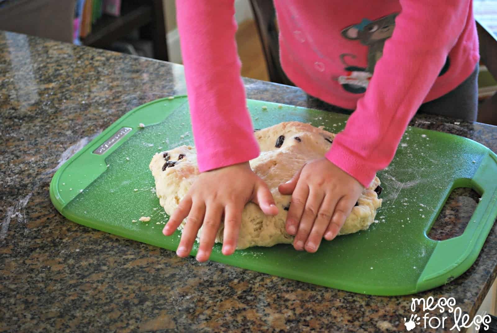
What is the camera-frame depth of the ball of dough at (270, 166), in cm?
88.6
